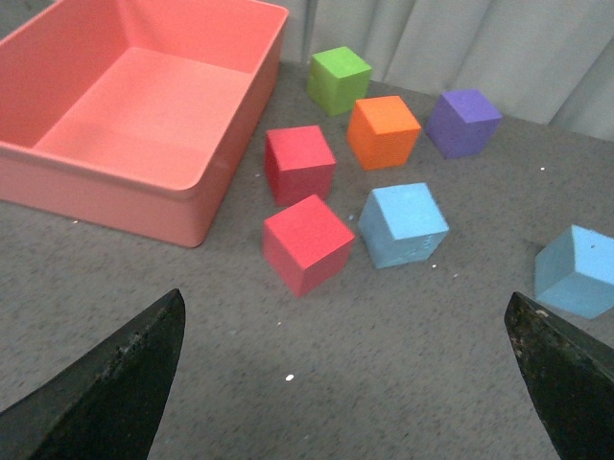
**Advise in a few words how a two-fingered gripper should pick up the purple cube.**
Grip two opposite sides, then lift

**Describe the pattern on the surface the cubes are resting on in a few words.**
Dark grey with pale speckles

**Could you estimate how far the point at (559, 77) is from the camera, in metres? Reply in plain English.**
Close to 0.535 m.

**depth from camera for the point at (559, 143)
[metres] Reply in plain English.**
Around 0.574 m.

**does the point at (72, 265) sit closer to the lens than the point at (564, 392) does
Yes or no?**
no

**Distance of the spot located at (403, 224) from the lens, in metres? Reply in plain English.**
0.356 m, roughly.

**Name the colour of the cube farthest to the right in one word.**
Blue

